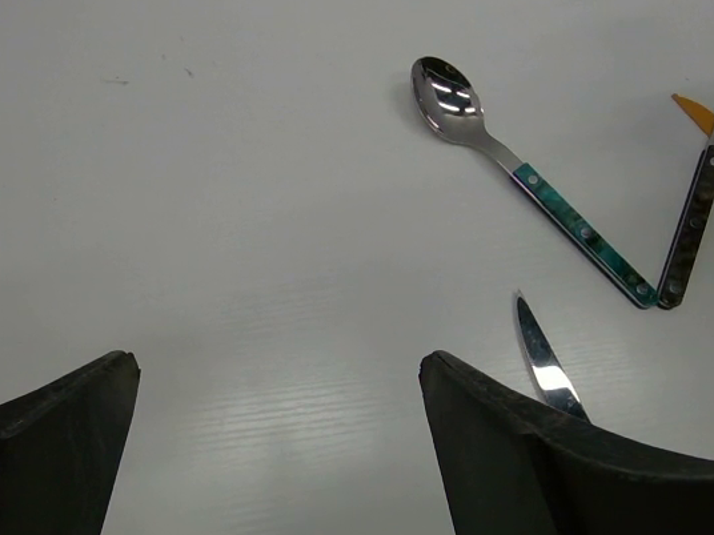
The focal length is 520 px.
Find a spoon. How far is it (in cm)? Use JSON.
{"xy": [449, 104], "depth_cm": 33.6}
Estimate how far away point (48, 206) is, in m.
0.363
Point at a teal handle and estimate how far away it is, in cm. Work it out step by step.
Position in the image: (585, 237)
Endpoints: (517, 169), (654, 305)
Size in pixels = √((654 − 517)² + (305 − 169)²) = 193 px
Physical size ≈ 11.4 cm
Depth = focal length × physical size ÷ size in pixels = 520 × 11.4 ÷ 193 = 30.7 cm
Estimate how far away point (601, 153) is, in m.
0.338
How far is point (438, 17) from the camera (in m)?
0.379
